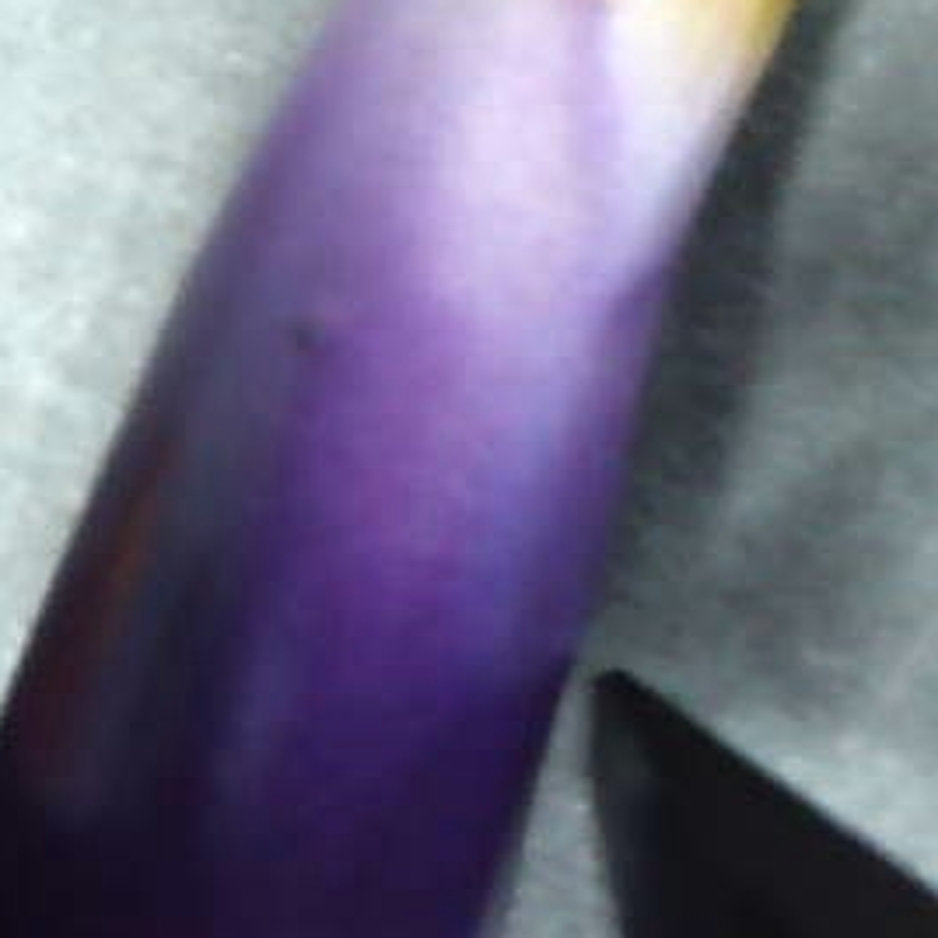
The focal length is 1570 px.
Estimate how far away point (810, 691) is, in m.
0.126
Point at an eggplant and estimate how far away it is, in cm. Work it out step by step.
Location: (232, 831)
Endpoints: (167, 334), (620, 468)
Size in pixels = sqrt((620 - 167)^2 + (468 - 334)^2) = 472 px
Real size ≈ 3.0 cm
Distance = focal length * real size / size in pixels = 1570 * 3.0 / 472 = 10.0 cm
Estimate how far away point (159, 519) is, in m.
0.096
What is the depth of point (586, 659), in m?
0.131
